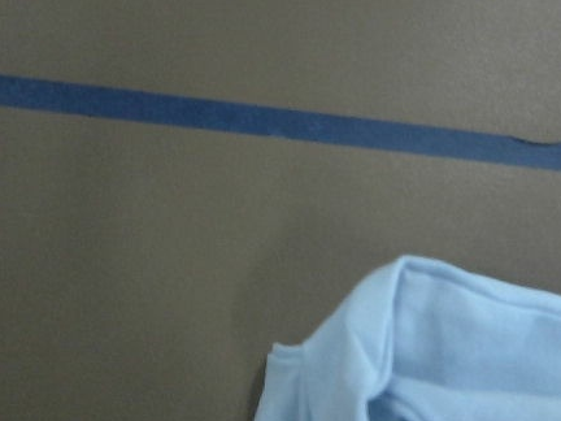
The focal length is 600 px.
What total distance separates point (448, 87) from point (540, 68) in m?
0.034

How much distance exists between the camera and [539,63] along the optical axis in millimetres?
200

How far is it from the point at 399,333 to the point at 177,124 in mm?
91

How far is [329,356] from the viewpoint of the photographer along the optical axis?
0.157 meters

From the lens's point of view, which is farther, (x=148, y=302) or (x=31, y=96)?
(x=31, y=96)

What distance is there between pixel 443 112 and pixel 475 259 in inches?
1.94

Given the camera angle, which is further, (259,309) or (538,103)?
(538,103)

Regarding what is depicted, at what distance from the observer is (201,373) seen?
16.3 cm

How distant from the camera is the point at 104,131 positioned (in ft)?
0.611

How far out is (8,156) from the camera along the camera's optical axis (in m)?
0.183

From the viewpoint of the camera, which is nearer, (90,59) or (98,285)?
(98,285)

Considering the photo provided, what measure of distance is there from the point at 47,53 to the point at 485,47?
141 millimetres

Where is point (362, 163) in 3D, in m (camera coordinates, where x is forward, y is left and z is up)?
(0.185, -0.025, 0.015)

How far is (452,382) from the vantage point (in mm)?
155

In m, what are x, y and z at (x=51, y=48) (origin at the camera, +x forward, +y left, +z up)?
(0.196, 0.071, 0.050)

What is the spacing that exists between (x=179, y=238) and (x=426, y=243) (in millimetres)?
72

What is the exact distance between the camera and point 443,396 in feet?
0.491

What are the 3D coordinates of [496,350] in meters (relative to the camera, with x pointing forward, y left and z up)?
(0.158, -0.058, -0.038)

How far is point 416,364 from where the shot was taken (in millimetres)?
157

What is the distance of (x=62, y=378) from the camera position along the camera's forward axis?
16.3cm

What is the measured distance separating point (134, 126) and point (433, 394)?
0.379 ft
